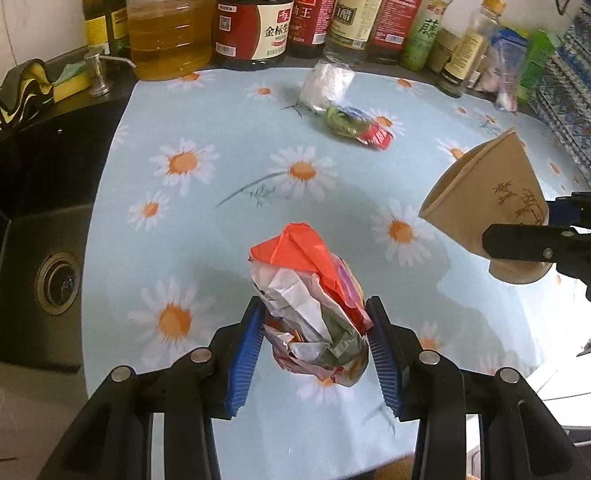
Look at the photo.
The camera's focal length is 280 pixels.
Could you work out the distance between the paper cup at (488, 196) and the crumpled wrapper wad at (312, 309) (centimetres)? Format: JSON
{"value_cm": 11.0}
Depth check: is the paper cup at (488, 196) in front of the crumpled wrapper wad at (312, 309) from the camera's point of view? Format: JSON
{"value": false}
Check if the spot at pixel (535, 267) is closer to camera than the spot at pixel (145, 377). Format: JSON
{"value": false}
Depth to the spot at pixel (243, 25), please. (Unit: centimetres) Format: JSON
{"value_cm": 24.5}
How far does the camera sit from the spot at pixel (162, 440) (centimetres)? Format: JSON
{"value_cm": 12.4}
Calculate the distance from the spot at pixel (104, 220) to the spot at pixel (243, 25). (Unit: centimetres) Format: JSON
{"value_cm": 25.3}
